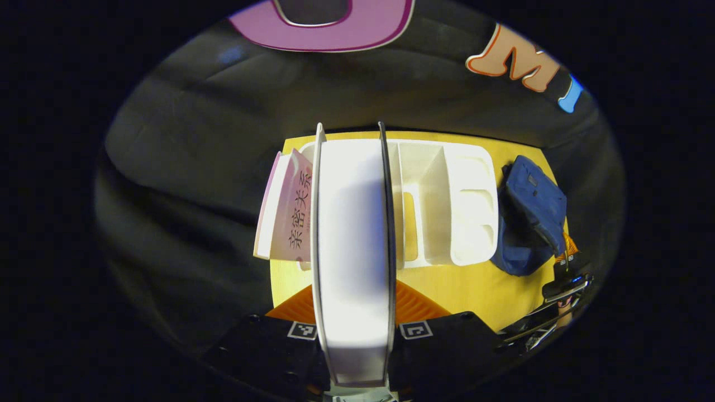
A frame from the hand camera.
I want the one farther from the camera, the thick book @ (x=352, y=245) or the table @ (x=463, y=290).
the table
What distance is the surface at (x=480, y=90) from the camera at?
26.2 cm
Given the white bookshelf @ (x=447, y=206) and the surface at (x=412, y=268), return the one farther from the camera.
the surface at (x=412, y=268)
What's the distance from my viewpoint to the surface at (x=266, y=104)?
31.8 cm
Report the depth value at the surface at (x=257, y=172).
52.6 cm
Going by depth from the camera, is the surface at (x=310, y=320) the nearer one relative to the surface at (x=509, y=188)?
yes
